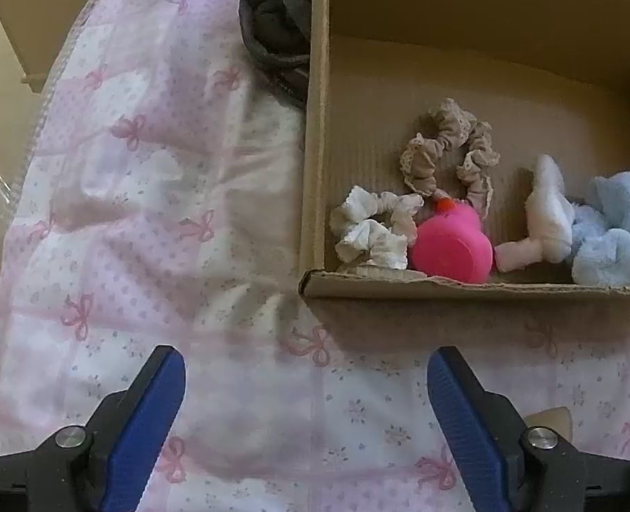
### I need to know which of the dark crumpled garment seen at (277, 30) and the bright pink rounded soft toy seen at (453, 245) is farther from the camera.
dark crumpled garment

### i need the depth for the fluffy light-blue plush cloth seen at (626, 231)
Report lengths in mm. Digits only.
187

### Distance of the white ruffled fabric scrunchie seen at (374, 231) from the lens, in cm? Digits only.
21.2

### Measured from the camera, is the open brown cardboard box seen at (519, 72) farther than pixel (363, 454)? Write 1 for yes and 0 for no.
1

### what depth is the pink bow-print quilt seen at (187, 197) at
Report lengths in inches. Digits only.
9.7

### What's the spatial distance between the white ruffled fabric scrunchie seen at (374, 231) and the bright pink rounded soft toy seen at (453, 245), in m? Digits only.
0.041

